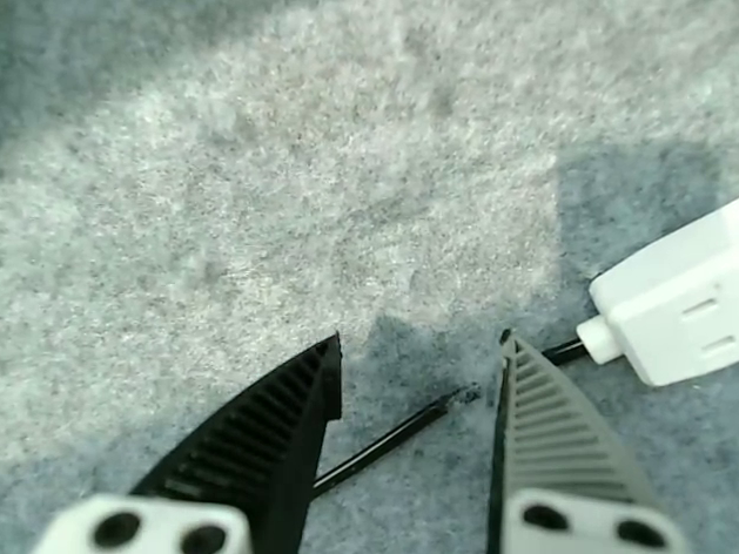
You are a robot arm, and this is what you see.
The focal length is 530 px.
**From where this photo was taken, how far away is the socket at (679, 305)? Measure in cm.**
11.9 centimeters.

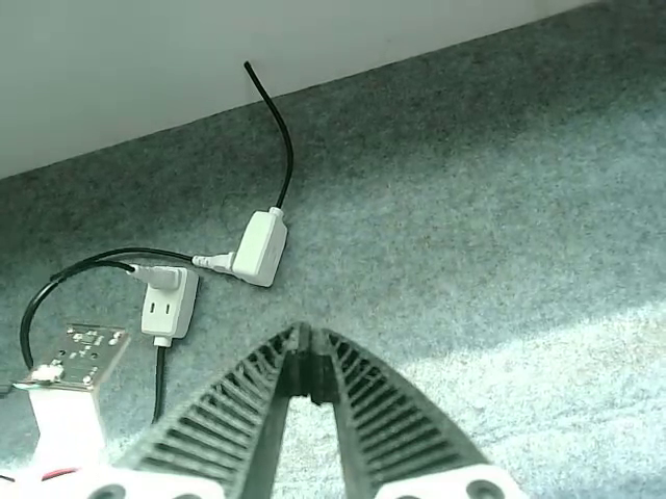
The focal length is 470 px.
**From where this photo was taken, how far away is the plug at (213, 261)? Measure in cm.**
33.4 centimeters.

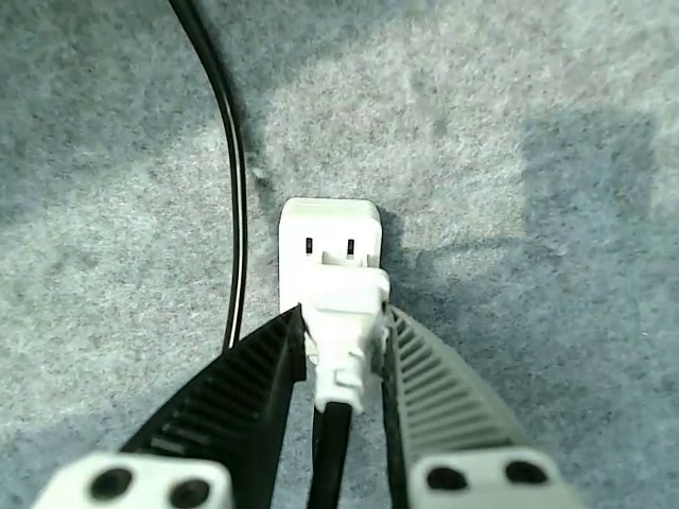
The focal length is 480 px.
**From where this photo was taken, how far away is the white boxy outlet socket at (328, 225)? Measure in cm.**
13.9 centimeters.

